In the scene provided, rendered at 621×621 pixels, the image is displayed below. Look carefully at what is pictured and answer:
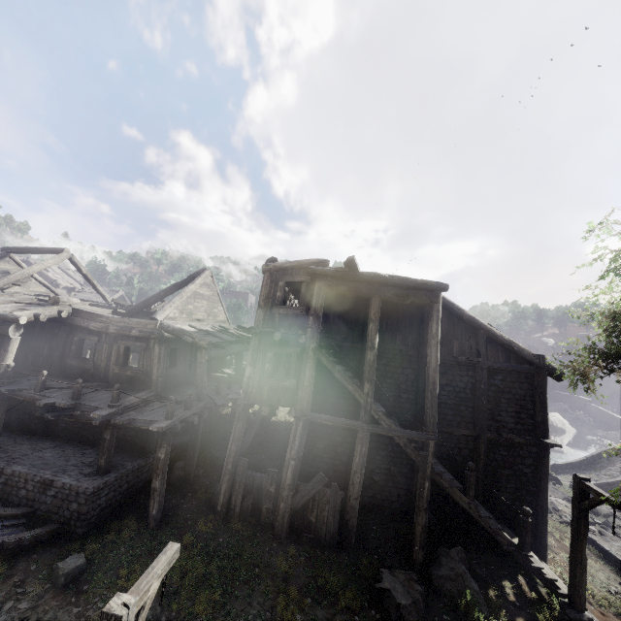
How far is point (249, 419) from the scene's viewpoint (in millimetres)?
12914

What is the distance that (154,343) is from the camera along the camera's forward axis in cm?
1348

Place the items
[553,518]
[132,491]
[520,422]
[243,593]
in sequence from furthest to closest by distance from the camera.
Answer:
[553,518] → [520,422] → [132,491] → [243,593]

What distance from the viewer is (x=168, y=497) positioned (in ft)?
39.2

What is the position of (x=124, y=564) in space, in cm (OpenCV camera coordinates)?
(-549, 750, 918)

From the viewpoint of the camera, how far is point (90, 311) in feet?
46.2

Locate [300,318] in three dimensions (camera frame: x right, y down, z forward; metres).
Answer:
(-0.40, 0.32, 12.23)

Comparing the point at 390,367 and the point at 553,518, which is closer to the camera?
the point at 390,367

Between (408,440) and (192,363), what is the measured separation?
11.3m

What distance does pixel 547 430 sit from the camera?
41.1 ft

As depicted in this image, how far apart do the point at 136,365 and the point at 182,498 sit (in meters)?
25.5

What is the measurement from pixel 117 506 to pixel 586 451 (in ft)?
178

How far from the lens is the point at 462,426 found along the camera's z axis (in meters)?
13.0

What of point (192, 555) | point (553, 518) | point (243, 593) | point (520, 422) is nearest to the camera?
point (243, 593)

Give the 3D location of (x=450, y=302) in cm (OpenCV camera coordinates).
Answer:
(616, -36, 1363)

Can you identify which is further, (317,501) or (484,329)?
(484,329)

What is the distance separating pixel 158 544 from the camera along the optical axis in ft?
32.4

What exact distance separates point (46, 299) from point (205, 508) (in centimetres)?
1454

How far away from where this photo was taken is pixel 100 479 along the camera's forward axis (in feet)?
34.2

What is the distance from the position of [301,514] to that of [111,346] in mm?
10613

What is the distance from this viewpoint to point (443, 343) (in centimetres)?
1355

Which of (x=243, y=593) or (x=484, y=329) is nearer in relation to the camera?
(x=243, y=593)

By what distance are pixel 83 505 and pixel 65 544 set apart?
116 centimetres
